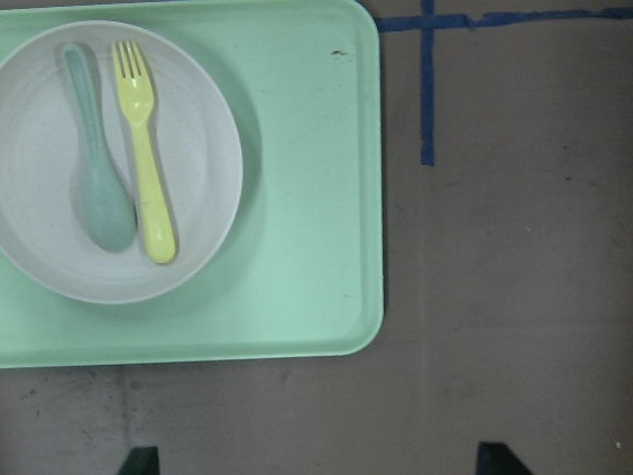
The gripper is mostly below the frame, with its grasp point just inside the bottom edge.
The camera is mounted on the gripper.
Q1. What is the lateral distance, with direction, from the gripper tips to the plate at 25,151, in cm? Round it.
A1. 20 centimeters left

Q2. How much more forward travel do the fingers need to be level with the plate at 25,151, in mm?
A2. roughly 241 millimeters

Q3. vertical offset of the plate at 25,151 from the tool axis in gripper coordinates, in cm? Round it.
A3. 12 centimeters up

